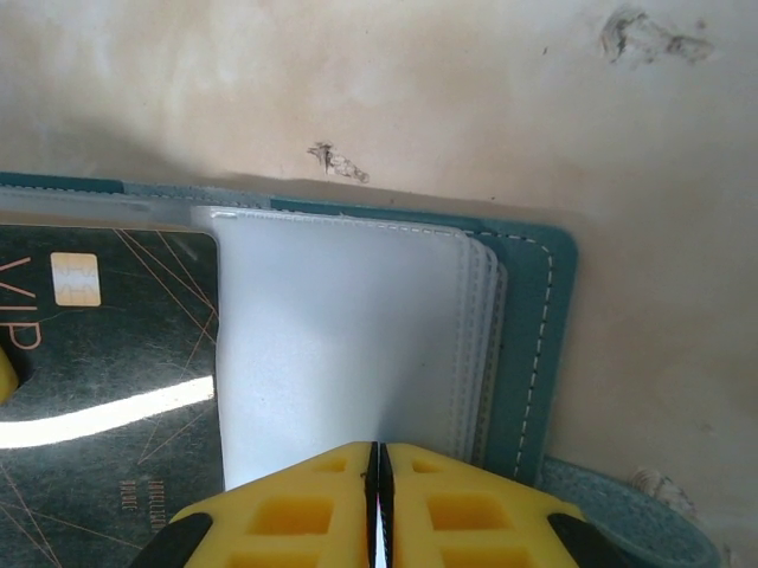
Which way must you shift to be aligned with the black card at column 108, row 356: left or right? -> left
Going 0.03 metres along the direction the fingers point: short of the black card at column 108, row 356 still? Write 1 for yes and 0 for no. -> 0
